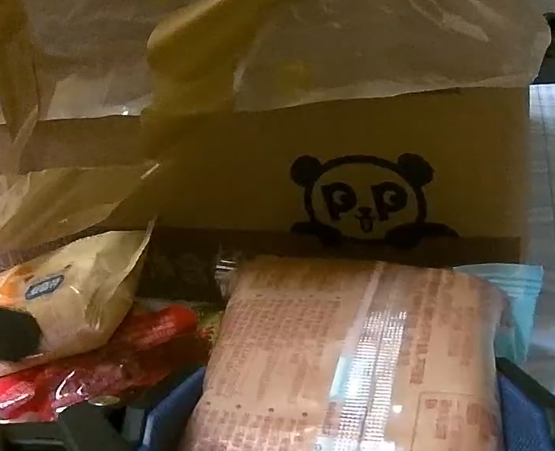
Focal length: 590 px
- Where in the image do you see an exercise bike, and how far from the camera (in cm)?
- I'd need a view that shows the exercise bike, and this one doesn't.
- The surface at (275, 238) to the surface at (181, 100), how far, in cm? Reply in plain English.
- Roughly 6.5 centimetres in a straight line.
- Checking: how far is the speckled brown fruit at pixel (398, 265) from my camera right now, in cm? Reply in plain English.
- I can't see the speckled brown fruit here.
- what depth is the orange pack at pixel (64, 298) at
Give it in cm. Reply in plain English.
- The orange pack at pixel (64, 298) sits about 19.0 centimetres away.
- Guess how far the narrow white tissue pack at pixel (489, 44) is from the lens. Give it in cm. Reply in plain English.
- I can't answer that: there isn't a narrow white tissue pack in the photo.
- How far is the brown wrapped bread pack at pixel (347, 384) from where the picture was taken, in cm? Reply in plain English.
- 11.3 centimetres or so.
